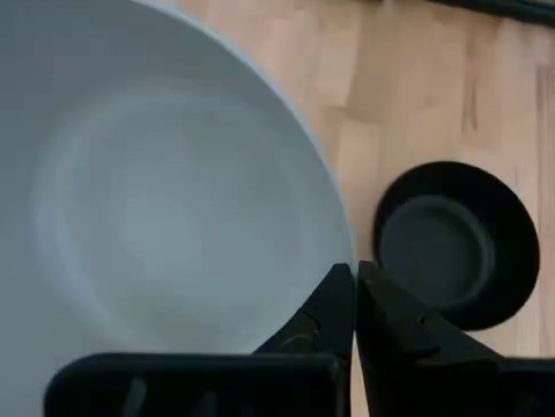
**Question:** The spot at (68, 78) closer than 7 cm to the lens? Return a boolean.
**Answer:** False

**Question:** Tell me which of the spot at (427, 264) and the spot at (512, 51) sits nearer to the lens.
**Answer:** The spot at (427, 264).

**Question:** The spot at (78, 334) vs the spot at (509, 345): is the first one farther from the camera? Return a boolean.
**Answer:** False

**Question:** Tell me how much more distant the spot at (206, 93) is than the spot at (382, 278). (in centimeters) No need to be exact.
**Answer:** 5 cm.

